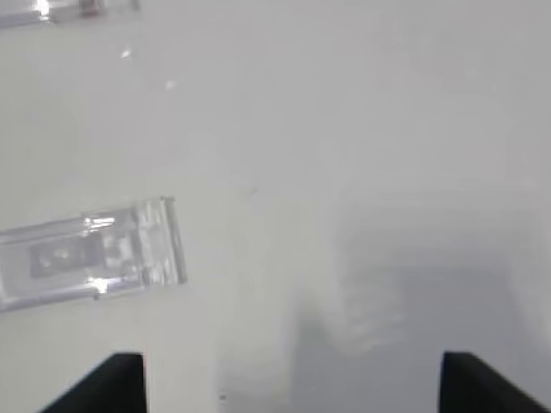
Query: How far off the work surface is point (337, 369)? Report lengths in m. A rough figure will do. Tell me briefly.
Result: It's 0.00 metres up.
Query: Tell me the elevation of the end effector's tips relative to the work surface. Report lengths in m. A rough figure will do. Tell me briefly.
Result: I'd estimate 0.15 metres.
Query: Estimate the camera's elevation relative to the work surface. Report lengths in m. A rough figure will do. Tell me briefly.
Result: It's 0.28 metres up.
